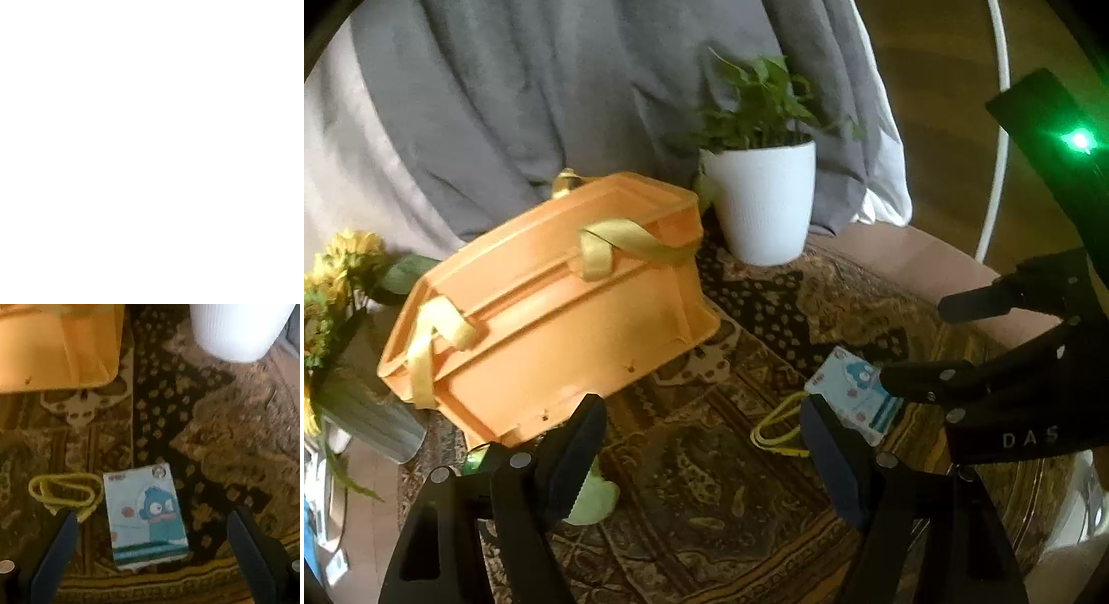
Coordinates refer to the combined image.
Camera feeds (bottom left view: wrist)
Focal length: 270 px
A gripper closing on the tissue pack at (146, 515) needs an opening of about 5.2 cm.
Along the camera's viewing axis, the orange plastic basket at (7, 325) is 21.5 cm out.
